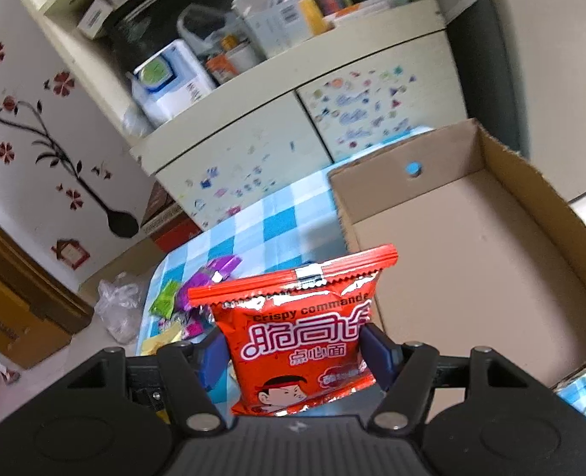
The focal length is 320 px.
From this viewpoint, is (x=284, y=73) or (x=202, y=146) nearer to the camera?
(x=284, y=73)

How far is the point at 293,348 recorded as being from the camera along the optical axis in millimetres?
124

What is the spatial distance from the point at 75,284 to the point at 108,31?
3.896ft

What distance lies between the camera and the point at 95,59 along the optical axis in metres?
0.396

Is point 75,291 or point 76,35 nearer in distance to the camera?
point 76,35

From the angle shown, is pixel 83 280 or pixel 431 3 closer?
pixel 431 3

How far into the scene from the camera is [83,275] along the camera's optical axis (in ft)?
3.872

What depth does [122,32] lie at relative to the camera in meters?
0.387

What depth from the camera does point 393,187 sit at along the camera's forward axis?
1.133 feet

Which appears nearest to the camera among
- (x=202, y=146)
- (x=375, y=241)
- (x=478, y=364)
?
(x=478, y=364)

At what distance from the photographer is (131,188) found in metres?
0.988

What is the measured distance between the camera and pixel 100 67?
405 mm

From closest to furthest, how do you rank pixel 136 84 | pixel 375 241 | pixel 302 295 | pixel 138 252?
1. pixel 302 295
2. pixel 375 241
3. pixel 136 84
4. pixel 138 252

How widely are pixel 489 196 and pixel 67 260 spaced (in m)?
1.445

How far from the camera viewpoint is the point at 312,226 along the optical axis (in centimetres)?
42.2

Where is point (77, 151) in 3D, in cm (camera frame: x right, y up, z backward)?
(-72.2, 30.0, -86.2)

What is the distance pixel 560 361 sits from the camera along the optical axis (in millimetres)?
161

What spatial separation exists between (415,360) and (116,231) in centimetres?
122.7

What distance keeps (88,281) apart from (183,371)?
56.54 inches

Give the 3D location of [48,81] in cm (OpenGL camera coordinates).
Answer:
(-76.6, 50.6, -68.9)

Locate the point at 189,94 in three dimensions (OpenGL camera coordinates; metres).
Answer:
(-0.157, 0.219, -0.432)

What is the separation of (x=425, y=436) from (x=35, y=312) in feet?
5.170

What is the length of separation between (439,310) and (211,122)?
0.391 metres
